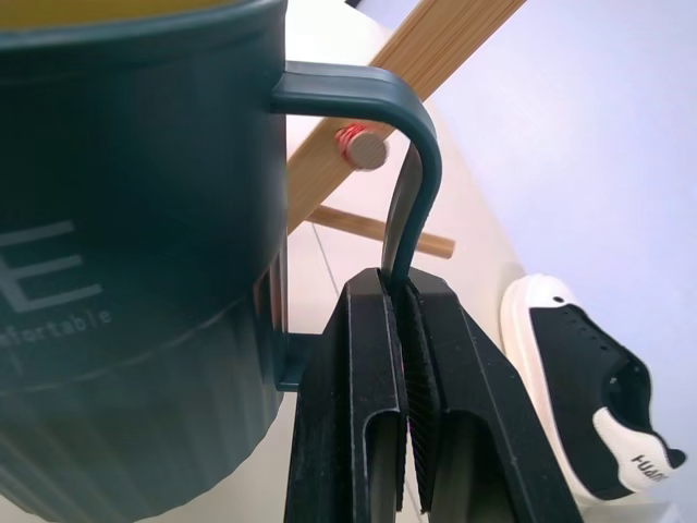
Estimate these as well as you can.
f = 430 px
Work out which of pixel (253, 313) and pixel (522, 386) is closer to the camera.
pixel (522, 386)
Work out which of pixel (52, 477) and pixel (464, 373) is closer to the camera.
pixel (464, 373)
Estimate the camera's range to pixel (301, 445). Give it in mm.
58 mm
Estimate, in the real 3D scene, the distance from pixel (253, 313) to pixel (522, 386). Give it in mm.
51 mm
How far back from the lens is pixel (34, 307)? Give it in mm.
61 mm
